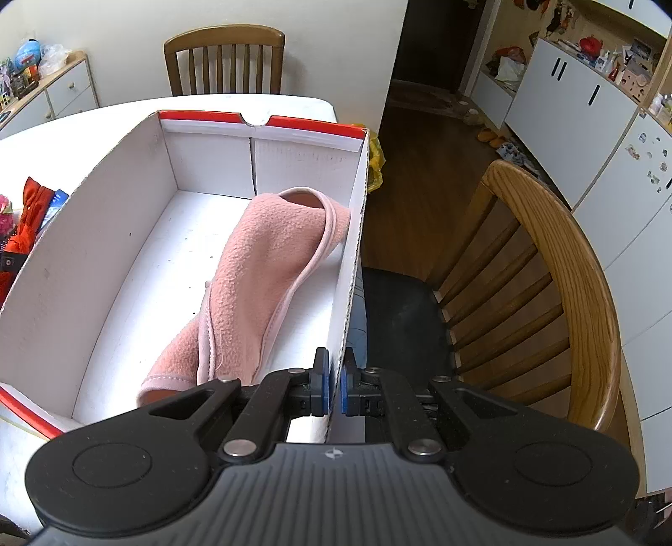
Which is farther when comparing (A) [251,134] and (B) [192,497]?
(A) [251,134]

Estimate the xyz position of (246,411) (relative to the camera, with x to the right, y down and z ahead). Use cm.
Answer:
(-2.2, 3.1, 7.2)

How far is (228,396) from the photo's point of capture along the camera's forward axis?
8.0 cm

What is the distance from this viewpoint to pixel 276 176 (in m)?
0.27

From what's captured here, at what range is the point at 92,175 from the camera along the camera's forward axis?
16.4 centimetres

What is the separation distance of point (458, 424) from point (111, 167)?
27.1cm

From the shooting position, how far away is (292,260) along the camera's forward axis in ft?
0.69

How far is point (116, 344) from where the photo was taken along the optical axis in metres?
0.21

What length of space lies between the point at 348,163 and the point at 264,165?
7.8 centimetres

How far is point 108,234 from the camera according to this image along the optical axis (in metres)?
0.20

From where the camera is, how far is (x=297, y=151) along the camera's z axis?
0.804ft

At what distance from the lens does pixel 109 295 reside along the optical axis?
0.732 feet

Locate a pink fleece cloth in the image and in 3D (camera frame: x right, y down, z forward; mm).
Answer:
(269, 261), at (-43, -20, 202)

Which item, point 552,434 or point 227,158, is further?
point 227,158

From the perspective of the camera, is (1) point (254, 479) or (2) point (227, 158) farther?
(2) point (227, 158)

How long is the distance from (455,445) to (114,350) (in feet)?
0.87

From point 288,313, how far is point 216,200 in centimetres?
15.1

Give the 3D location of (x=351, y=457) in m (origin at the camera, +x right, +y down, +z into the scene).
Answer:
(0.003, 0.033, 0.055)
